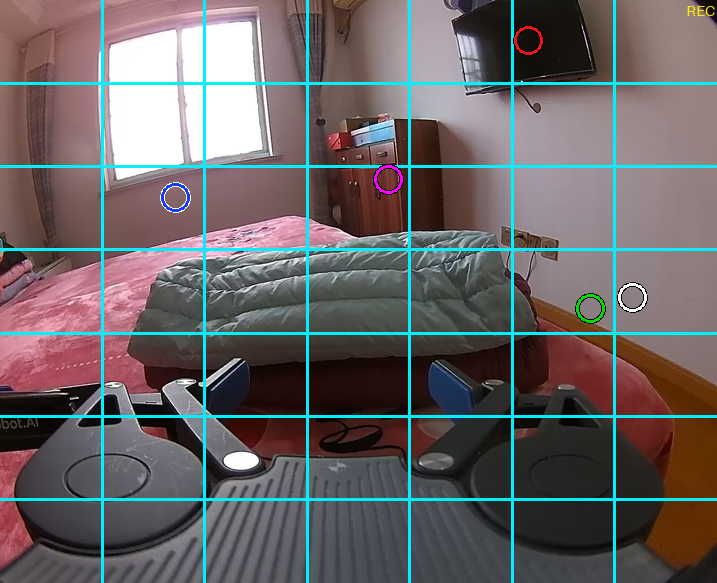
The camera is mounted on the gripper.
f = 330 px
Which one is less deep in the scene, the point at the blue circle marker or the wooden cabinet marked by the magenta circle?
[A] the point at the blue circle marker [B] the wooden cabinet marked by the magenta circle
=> B
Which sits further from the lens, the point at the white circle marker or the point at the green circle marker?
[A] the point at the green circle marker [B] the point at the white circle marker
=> A
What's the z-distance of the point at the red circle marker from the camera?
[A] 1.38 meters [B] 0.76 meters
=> B
